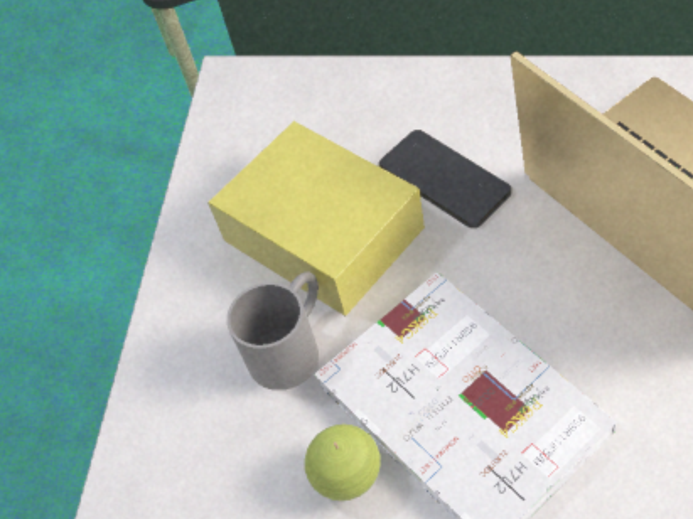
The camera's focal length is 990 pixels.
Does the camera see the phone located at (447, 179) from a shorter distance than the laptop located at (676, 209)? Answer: No.
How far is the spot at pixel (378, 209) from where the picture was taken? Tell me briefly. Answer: Close to 1002 mm.
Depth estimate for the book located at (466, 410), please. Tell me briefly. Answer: Maybe 913 mm.
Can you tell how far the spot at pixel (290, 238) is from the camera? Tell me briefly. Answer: Its depth is about 997 mm.
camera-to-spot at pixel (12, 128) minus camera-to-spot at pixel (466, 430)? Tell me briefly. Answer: Roughly 1344 mm.
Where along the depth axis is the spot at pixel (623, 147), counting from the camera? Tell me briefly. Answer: It's 855 mm away.
